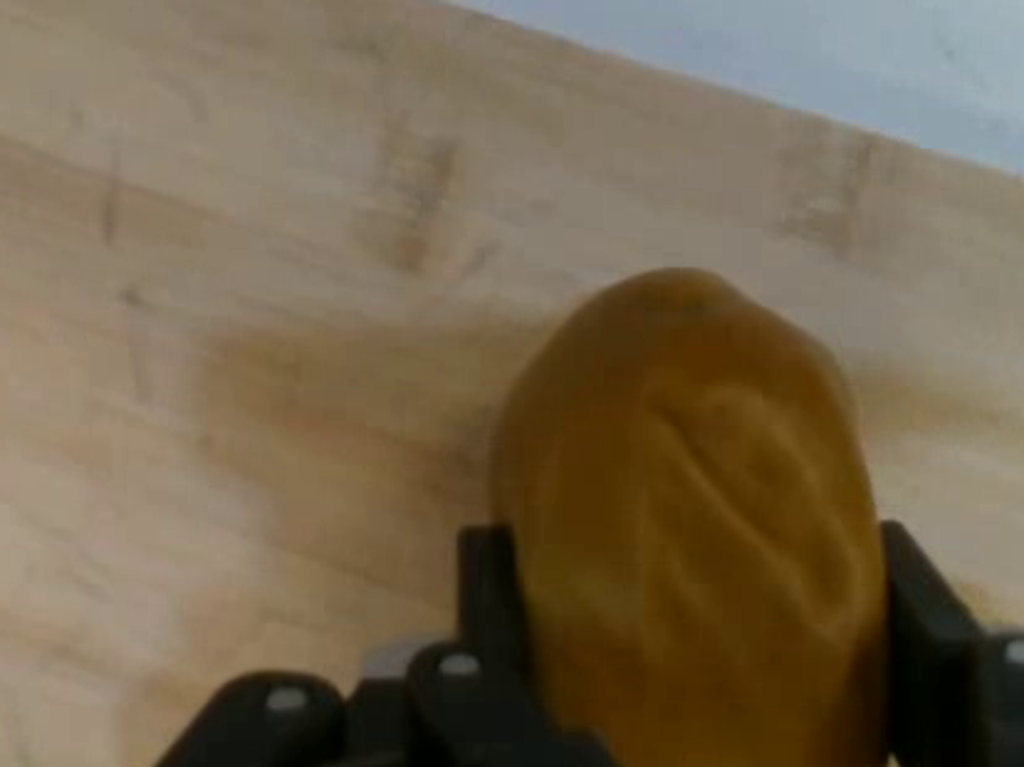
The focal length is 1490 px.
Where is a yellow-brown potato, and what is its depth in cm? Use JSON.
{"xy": [691, 567], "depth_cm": 15.8}
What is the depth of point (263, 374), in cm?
26.2
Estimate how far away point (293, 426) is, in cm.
26.0
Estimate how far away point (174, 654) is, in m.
0.257
